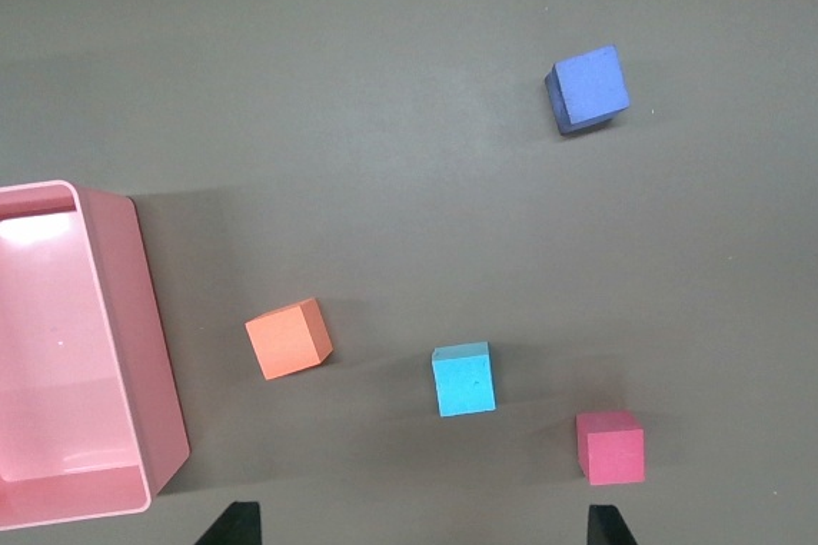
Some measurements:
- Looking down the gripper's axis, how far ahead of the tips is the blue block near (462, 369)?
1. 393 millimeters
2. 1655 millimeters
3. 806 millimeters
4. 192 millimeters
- 1. 393 millimeters
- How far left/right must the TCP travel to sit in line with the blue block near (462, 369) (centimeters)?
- right: 1.0 centimeters
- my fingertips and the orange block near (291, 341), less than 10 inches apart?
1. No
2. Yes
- 1. No
